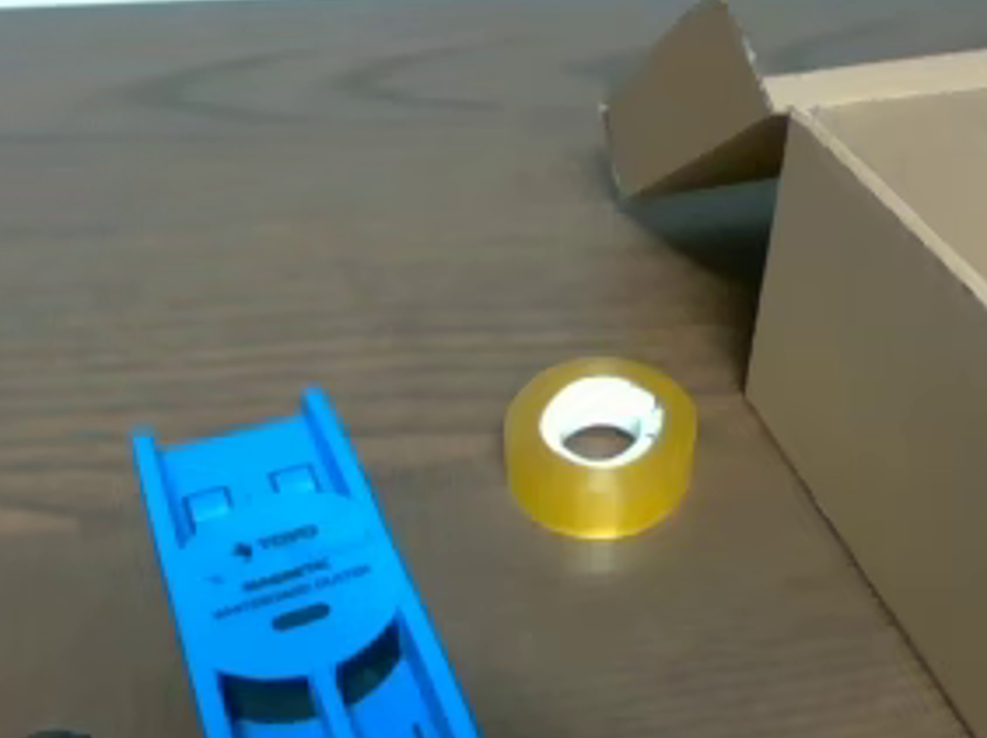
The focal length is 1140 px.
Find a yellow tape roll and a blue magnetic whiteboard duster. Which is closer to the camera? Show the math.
Yellow tape roll: at (589, 498), depth ≈ 30.8 cm
Blue magnetic whiteboard duster: at (341, 732), depth ≈ 23.7 cm
Comparison: 23.7 < 30.8
Closer: blue magnetic whiteboard duster
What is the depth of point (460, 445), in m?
0.336
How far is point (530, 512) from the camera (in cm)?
31.8
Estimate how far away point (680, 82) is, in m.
0.348
